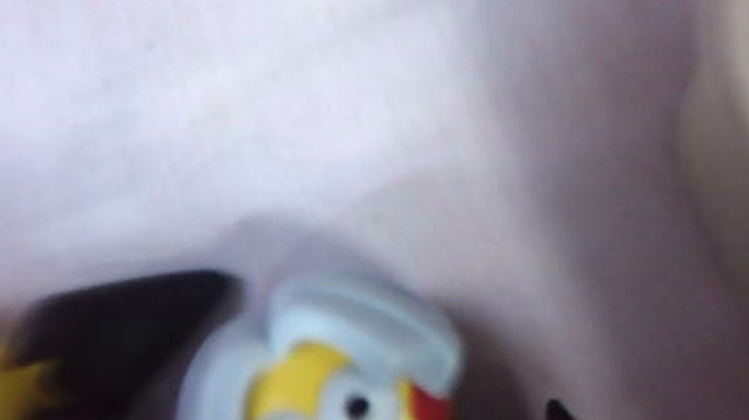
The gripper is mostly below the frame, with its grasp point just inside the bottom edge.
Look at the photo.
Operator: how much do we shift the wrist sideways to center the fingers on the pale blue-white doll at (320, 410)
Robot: From here, 0.3 cm left.
